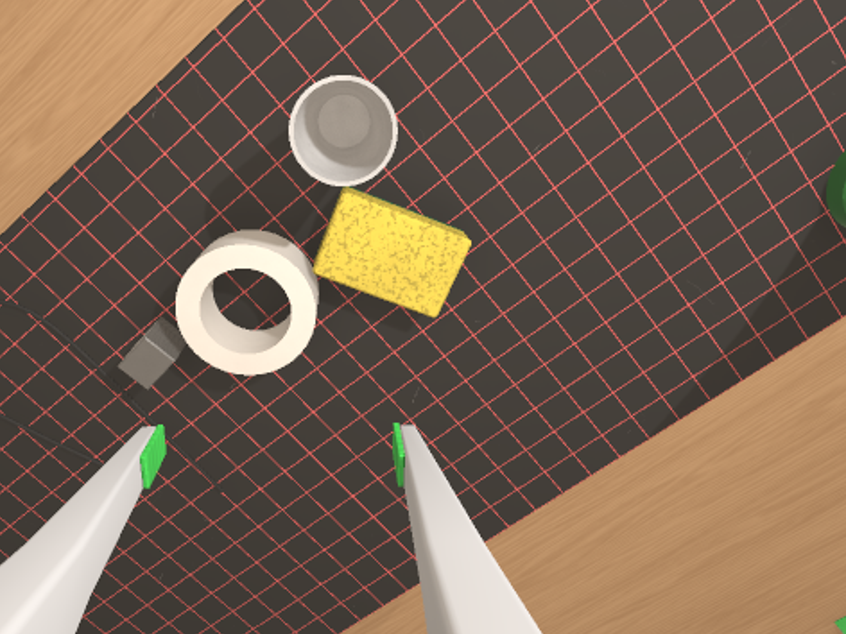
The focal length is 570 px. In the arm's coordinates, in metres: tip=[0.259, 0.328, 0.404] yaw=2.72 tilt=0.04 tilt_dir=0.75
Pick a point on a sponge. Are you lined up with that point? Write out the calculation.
Sponge: at (391, 251)
Spot straight below the gripper: (324, 202)
Gap right in the picture ≈ 0.055 m
Gap up in the picture ≈ -0.033 m
Picture right, in the arm's axes = (cos(yaw), sin(yaw)) = (cos(2.72), sin(2.72)) = (-0.912, 0.409)
Picture up, in the arm's axes = (-sin(yaw), cos(yaw)) = (-0.409, -0.912)
Move = gap right · picture right + gap up · picture up = 0.055 · (-0.912, 0.409) + (-0.033) · (-0.409, -0.912) = (-0.037, 0.053) m
New position = tip + move = (0.259, 0.328) + (-0.037, 0.053) = (0.222, 0.381) m
Distance to move = √((-0.037)² + 0.053²) = 0.065 m
Lined up (within 0.02 m)? 0.065 ≥ 0.02, so no
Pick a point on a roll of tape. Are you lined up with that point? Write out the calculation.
Roll of tape: at (230, 337)
Spot straight below the gripper: (324, 202)
Gap right in the picture ≈ -0.084 m
Gap up in the picture ≈ -0.114 m
Picture right, in the arm's axes = (cos(yaw), sin(yaw)) = (cos(2.72), sin(2.72)) = (-0.912, 0.409)
Picture up, in the arm's axes = (-sin(yaw), cos(yaw)) = (-0.409, -0.912)
Move = gap right · picture right + gap up · picture up = -0.084 · (-0.912, 0.409) + (-0.114) · (-0.409, -0.912) = (0.123, 0.070) m
New position = tip + move = (0.259, 0.328) + (0.123, 0.070) = (0.382, 0.398) m
Distance to move = √(0.123² + 0.070²) = 0.142 m
Lined up (within 0.02 m)? 0.142 ≥ 0.02, so no
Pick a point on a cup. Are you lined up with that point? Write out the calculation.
Cup: at (343, 129)
Spot straight below the gripper: (324, 202)
Gap right in the picture ≈ 0.017 m
Gap up in the picture ≈ 0.061 m
Picture right, in the arm's axes = (cos(yaw), sin(yaw)) = (cos(2.72), sin(2.72)) = (-0.912, 0.409)
Picture up, in the arm's axes = (-sin(yaw), cos(yaw)) = (-0.409, -0.912)
Move = gap right · picture right + gap up · picture up = 0.017 · (-0.912, 0.409) + 0.061 · (-0.409, -0.912) = (-0.040, -0.049) m
New position = tip + move = (0.259, 0.328) + (-0.040, -0.049) = (0.219, 0.279) m
Distance to move = √((-0.040)² + (-0.049)²) = 0.063 m
Lined up (within 0.02 m)? 0.063 ≥ 0.02, so no
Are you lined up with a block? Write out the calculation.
Block: at (153, 353)
Spot straight below the gripper: (324, 202)
Gap right in the picture ≈ -0.145 m
Gap up in the picture ≈ -0.120 m
Picture right, in the arm's axes = (cos(yaw), sin(yaw)) = (cos(2.72), sin(2.72)) = (-0.912, 0.409)
Picture up, in the arm's axes = (-sin(yaw), cos(yaw)) = (-0.409, -0.912)
Move = gap right · picture right + gap up · picture up = -0.145 · (-0.912, 0.409) + (-0.120) · (-0.409, -0.912) = (0.181, 0.050) m
New position = tip + move = (0.259, 0.328) + (0.181, 0.050) = (0.440, 0.378) m
Distance to move = √(0.181² + 0.050²) = 0.188 m
Lined up (within 0.02 m)? 0.188 ≥ 0.02, so no
